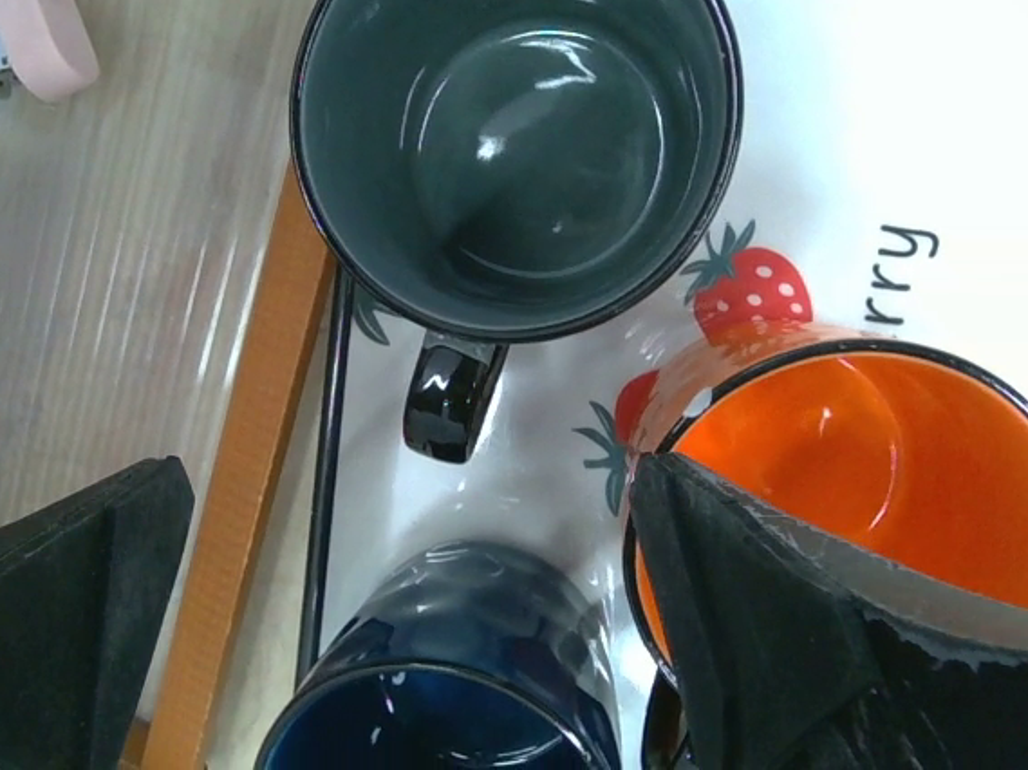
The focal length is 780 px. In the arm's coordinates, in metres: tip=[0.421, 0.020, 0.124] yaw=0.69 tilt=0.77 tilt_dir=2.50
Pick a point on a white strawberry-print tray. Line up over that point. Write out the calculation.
White strawberry-print tray: pixel (971, 181)
Where the gripper would land: (448, 443)
Gap right in the image ~ 0.133 m
Gap up in the image ~ 0.065 m
Image right, in the arm's axes = (cos(yaw), sin(yaw)) = (cos(0.69), sin(0.69)) = (0.771, 0.637)
Image up, in the arm's axes = (-sin(yaw), cos(yaw)) = (-0.637, 0.771)
Move = gap right * image right + gap up * image up = 0.133 * (0.771, 0.637) + 0.065 * (-0.637, 0.771) = (0.061, 0.135) m
Goal = tip + move = (0.421, 0.020) + (0.061, 0.135) = (0.482, 0.155) m
Length of the move = sqrt(0.061**2 + 0.135**2) = 0.148 m
Lined up already (within 0.02 m)? 0.148 >= 0.02, so no
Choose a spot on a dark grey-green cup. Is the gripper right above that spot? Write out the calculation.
Dark grey-green cup: pixel (519, 64)
Where the gripper would land: (448, 443)
Gap right in the image ~ 0.006 m
Gap up in the image ~ 0.101 m
Image right, in the arm's axes = (cos(yaw), sin(yaw)) = (cos(0.69), sin(0.69)) = (0.771, 0.637)
Image up, in the arm's axes = (-sin(yaw), cos(yaw)) = (-0.637, 0.771)
Move = gap right * image right + gap up * image up = 0.006 * (0.771, 0.637) + 0.101 * (-0.637, 0.771) = (-0.060, 0.082) m
Goal = tip + move = (0.421, 0.020) + (-0.060, 0.082) = (0.361, 0.102) m
Length of the move = sqrt((-0.060)**2 + 0.082**2) = 0.102 m
Lined up (within 0.02 m)? 0.102 >= 0.02, so no
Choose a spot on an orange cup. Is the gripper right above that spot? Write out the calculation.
Orange cup: pixel (860, 427)
Where the gripper would land: (448, 443)
Gap right in the image ~ 0.106 m
Gap up in the image ~ -0.006 m, ignoring height (the point only appears above the landing spot because of the viewpoint)
Image right, in the arm's axes = (cos(yaw), sin(yaw)) = (cos(0.69), sin(0.69)) = (0.771, 0.637)
Image up, in the arm's axes = (-sin(yaw), cos(yaw)) = (-0.637, 0.771)
Move = gap right * image right + gap up * image up = 0.106 * (0.771, 0.637) + (-0.006) * (-0.637, 0.771) = (0.086, 0.063) m
Goal = tip + move = (0.421, 0.020) + (0.086, 0.063) = (0.507, 0.083) m
Length of the move = sqrt(0.086**2 + 0.063**2) = 0.107 m
Lined up (within 0.02 m)? 0.107 >= 0.02, so no
